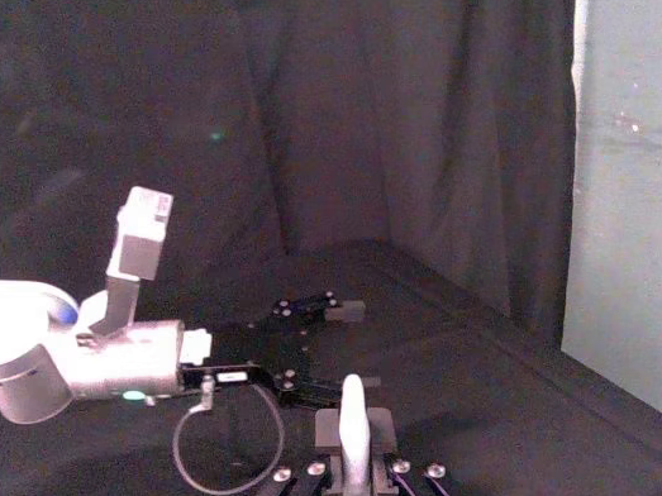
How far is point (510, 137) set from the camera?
824 millimetres

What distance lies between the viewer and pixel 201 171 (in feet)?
2.564

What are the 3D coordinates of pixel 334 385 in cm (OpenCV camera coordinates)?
(0.3, 10.3, 37.6)

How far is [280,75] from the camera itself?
2.500 ft

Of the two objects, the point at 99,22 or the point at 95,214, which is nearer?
the point at 99,22

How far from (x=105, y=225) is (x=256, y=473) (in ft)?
1.657

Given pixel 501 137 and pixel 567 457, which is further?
pixel 501 137

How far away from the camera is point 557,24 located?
745mm

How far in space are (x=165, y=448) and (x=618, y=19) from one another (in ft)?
2.635

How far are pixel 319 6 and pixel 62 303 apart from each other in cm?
56.2

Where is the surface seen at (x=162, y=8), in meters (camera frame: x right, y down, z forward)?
(-0.233, -0.332, 0.673)

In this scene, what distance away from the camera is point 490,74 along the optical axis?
0.788m

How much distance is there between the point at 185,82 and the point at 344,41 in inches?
9.86

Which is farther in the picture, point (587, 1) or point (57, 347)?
point (587, 1)

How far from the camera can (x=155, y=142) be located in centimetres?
74.3

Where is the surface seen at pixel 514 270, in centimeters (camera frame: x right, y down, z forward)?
(33.3, 4.0, 91.1)

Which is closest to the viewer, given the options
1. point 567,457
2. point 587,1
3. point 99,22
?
point 567,457

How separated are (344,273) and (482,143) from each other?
1.049 feet

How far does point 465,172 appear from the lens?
2.810ft

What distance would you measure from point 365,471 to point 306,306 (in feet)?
0.974

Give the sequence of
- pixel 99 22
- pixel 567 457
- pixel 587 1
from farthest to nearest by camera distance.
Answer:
pixel 587 1, pixel 99 22, pixel 567 457

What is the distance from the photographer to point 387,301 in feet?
2.279

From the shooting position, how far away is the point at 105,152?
0.729 metres
